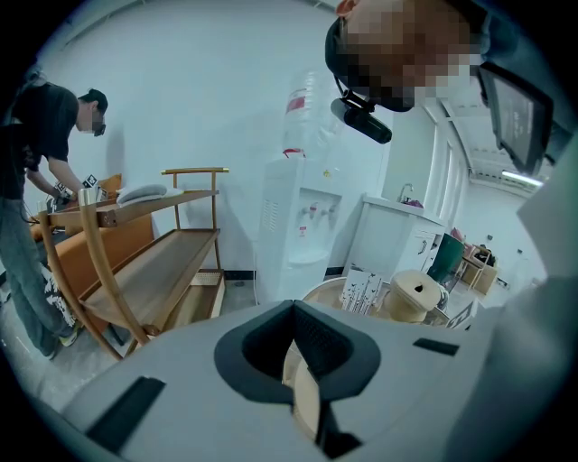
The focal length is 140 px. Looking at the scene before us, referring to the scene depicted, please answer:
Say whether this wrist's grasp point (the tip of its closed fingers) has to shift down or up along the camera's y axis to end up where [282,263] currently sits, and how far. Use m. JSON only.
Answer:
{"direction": "down", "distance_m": 0.068}

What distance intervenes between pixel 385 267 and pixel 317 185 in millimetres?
818

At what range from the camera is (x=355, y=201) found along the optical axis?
104.5cm

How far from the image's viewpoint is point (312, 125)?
17.96 inches

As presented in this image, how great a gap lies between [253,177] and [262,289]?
0.67m

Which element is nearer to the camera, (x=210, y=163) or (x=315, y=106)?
(x=315, y=106)

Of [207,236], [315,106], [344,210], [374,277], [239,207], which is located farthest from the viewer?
[344,210]

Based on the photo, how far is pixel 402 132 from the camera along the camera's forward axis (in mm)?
1016

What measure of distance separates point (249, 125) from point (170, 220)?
2.553 ft

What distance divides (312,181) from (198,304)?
873mm

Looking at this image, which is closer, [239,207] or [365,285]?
[365,285]

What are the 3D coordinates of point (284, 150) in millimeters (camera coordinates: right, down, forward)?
(-28, -357, 544)

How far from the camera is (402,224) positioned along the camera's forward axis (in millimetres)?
749

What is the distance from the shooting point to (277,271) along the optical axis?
0.55 m

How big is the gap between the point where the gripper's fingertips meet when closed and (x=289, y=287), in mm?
510

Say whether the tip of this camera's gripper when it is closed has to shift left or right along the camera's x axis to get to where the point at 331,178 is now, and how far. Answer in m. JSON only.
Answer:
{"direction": "right", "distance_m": 0.155}

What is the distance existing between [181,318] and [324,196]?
0.92 meters

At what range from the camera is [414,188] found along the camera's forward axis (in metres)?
1.39

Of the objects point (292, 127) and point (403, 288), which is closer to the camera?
point (403, 288)

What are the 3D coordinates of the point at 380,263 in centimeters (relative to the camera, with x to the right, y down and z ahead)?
(67.2, 24.1, 89.8)

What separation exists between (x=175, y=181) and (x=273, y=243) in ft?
2.13

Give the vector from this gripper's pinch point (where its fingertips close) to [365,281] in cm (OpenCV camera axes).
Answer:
(16.4, 6.0, 17.1)

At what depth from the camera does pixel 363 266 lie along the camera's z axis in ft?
3.45

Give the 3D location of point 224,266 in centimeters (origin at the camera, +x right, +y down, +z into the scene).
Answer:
(-48.3, 25.6, 92.5)

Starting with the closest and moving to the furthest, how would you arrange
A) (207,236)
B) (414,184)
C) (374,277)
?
(374,277)
(207,236)
(414,184)

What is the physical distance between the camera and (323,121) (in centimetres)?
45.6

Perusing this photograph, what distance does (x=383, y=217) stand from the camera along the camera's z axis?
88.9 cm
